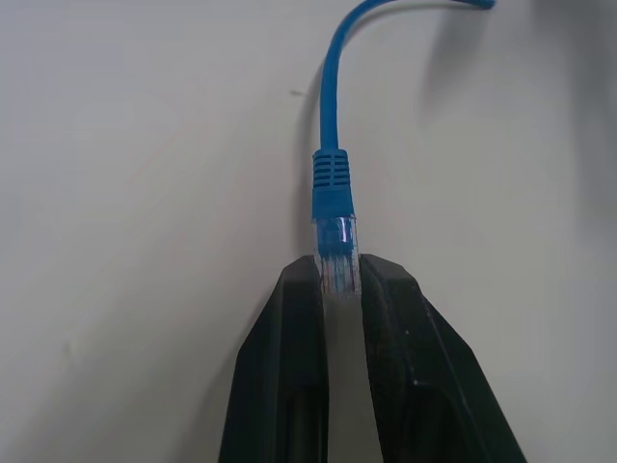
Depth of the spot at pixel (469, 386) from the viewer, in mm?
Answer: 60 mm
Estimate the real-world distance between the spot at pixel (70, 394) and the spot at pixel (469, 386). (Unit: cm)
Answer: 9.0 cm
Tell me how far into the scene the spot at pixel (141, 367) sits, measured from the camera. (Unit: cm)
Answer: 9.5 cm
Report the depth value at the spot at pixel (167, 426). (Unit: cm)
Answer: 9.0 cm
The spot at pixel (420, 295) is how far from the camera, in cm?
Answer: 7.5 cm
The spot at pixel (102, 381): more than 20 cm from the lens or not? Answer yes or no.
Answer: No
